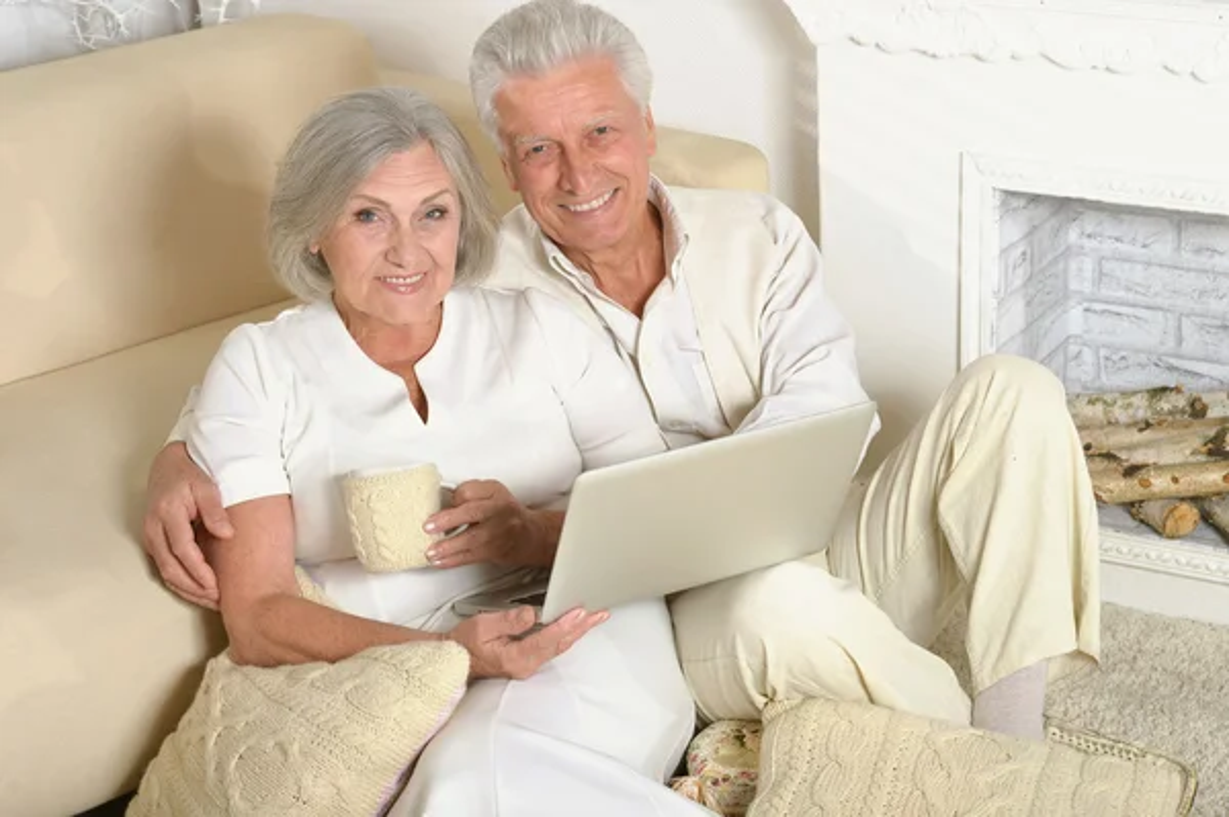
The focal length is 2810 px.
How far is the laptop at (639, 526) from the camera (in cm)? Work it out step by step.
Edges: (454, 606), (844, 505)
True size ≈ 36.4 cm
Apparent size = √((844 - 454)² + (606 - 505)²) = 403 px
Distance from the camera = focal length × true size / apparent size = 2810 × 36.4 / 403 = 253.8 cm
